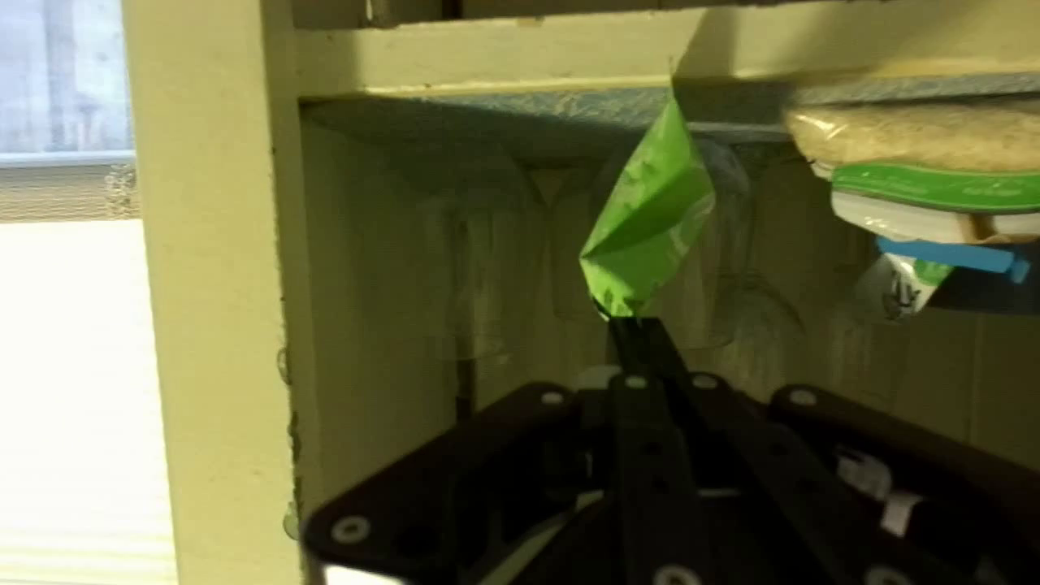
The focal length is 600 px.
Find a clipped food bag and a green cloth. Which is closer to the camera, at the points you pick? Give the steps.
Clipped food bag: pixel (942, 187), depth: about 23.6 cm
Green cloth: pixel (650, 219), depth: about 16.4 cm
Depths: 16.4 < 23.6
Answer: green cloth
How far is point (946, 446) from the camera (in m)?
0.105
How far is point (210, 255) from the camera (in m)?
0.191
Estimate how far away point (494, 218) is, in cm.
34.8
